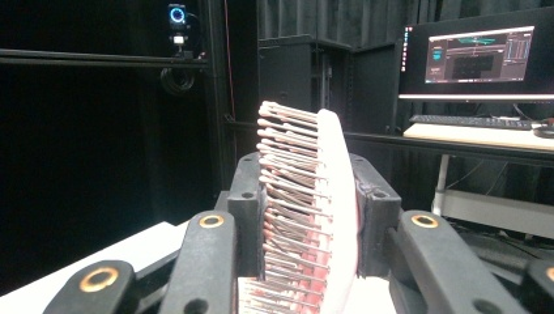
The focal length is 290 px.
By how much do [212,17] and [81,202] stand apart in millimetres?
941

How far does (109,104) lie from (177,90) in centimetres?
30.0

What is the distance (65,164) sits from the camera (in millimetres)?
1023

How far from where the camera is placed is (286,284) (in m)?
0.099

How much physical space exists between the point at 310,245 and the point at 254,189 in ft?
0.087

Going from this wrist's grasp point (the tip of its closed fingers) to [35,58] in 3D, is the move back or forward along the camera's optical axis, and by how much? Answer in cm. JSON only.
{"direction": "forward", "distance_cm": 76.2}

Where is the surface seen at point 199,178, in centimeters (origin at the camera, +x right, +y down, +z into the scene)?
(-40.1, 11.2, 148.1)

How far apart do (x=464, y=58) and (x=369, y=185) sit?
147.3cm

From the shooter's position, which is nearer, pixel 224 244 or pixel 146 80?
pixel 224 244

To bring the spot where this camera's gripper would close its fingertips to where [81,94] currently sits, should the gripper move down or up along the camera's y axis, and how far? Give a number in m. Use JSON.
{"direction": "up", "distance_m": 0.233}

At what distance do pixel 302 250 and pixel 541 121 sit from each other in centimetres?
150.3

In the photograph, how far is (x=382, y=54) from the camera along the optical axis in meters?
1.459

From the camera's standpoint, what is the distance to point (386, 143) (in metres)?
0.973

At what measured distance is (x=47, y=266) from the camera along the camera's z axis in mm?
1030

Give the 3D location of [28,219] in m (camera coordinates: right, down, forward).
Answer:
(-0.848, 0.212, 0.964)

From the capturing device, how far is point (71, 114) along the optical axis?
1.012 m

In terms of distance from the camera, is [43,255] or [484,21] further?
[484,21]

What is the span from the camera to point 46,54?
0.889 metres

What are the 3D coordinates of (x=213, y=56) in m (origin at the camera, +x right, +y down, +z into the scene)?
(-0.289, -0.462, 1.309)

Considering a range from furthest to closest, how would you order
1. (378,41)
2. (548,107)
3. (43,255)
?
(378,41)
(548,107)
(43,255)

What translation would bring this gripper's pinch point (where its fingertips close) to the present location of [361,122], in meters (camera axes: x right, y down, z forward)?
(0.503, -0.216, 1.599)

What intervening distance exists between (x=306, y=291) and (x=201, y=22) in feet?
4.673

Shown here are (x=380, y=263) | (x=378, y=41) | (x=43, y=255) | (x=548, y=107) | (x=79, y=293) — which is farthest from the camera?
(x=378, y=41)

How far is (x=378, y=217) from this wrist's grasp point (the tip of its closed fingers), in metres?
0.040

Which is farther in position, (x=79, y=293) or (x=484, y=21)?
(x=484, y=21)

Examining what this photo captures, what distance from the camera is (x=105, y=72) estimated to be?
3.515 feet

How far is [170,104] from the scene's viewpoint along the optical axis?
130.4 centimetres
